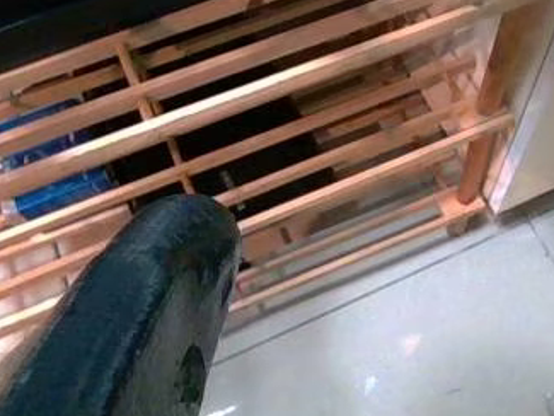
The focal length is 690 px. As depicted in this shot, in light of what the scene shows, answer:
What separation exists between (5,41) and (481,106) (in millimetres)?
410

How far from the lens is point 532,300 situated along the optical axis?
792 mm

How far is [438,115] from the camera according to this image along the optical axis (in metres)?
0.650

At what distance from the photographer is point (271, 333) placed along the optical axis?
824 millimetres

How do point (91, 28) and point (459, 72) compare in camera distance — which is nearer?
point (91, 28)

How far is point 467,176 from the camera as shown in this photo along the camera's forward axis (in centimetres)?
76.6

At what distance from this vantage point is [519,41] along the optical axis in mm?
541

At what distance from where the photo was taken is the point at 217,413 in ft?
2.627

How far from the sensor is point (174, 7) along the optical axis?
1.413 ft

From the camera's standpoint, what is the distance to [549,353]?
2.523 ft

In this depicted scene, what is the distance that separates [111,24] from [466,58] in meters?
0.316

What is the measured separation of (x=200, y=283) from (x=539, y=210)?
2.674 feet

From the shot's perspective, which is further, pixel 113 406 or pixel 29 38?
pixel 29 38

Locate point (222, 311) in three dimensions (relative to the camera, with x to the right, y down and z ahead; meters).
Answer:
(-0.007, 0.015, 0.102)

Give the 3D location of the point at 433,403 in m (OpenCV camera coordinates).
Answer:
(0.178, 0.220, 0.770)

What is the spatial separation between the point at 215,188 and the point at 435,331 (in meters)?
0.331

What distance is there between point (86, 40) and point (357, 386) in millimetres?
510

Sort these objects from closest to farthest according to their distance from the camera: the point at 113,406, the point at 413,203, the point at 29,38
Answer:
the point at 113,406 < the point at 29,38 < the point at 413,203

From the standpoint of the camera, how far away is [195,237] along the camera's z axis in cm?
8.6

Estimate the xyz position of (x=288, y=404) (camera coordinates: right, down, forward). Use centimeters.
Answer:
(1.6, 22.1, 79.2)

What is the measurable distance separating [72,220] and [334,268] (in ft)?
1.037

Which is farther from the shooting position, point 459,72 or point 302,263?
point 302,263

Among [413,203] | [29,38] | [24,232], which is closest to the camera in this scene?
[29,38]
